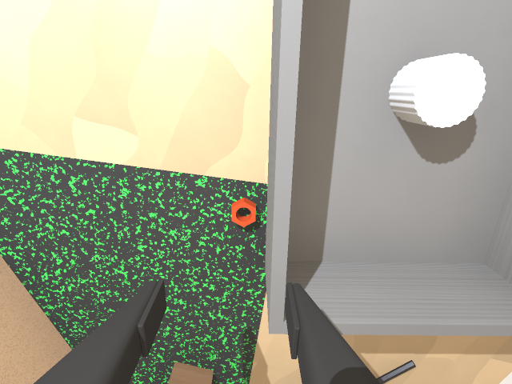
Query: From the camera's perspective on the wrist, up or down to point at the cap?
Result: up
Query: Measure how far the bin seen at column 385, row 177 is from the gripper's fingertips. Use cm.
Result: around 12.9 centimetres
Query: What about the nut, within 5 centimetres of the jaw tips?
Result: no
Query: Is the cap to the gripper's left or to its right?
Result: right
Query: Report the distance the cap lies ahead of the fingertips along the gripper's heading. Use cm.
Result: around 5.4 centimetres
